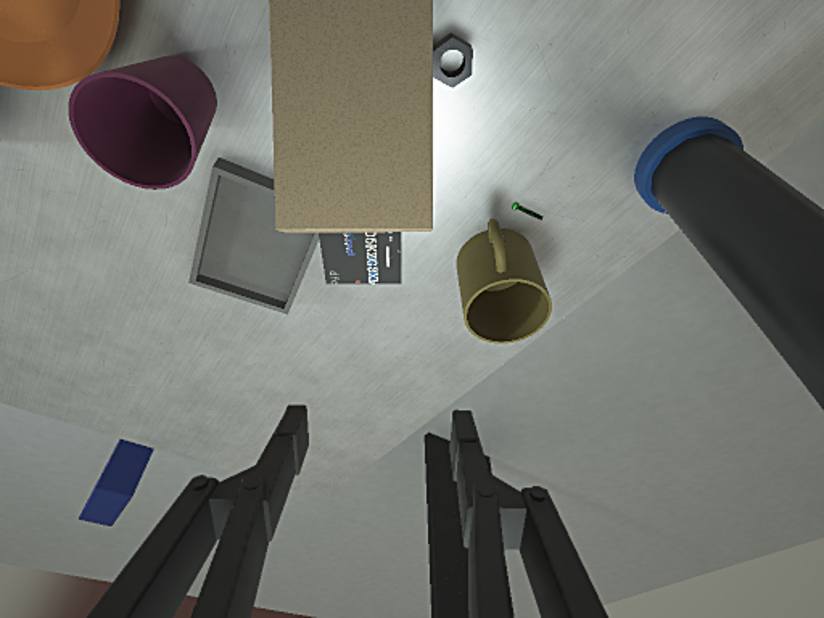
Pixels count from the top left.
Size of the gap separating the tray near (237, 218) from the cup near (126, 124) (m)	0.03 m
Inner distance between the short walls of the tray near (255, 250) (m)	0.14 m
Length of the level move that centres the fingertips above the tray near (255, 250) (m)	0.19 m
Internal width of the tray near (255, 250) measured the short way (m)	0.10 m
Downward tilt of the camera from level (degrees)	48 deg
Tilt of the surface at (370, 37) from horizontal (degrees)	37 deg
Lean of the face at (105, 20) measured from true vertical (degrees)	60 deg
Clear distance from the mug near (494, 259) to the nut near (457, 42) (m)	0.12 m
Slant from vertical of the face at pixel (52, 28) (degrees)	89 deg
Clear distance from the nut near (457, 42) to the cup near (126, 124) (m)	0.18 m
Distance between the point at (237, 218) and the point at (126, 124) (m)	0.13 m
